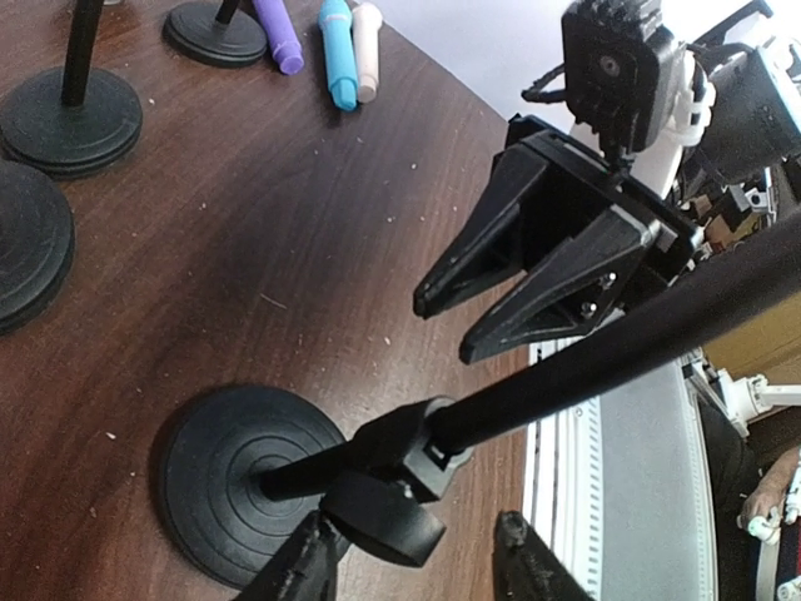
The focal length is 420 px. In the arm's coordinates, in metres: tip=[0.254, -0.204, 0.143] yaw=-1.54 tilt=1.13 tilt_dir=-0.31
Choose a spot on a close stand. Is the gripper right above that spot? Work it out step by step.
Close stand: pixel (51, 241)
Spot straight below the gripper: (416, 531)
Error right in the picture ≈ -0.154 m
Error up in the picture ≈ 0.113 m
Picture right, in the arm's axes = (cos(yaw), sin(yaw)) = (cos(-1.54), sin(-1.54)) = (0.031, -1.000)
Picture up, in the arm's axes = (-sin(yaw), cos(yaw)) = (1.000, 0.031)
Move = error right · picture right + error up · picture up = -0.154 · (0.031, -1.000) + 0.113 · (1.000, 0.031) = (0.108, 0.158) m
Target = tip + move = (0.254, -0.204) + (0.108, 0.158) = (0.362, -0.046) m
Distance to move = √(0.108² + 0.158²) = 0.191 m
Lined up (within 0.02 m)? 0.191 ≥ 0.02, so no
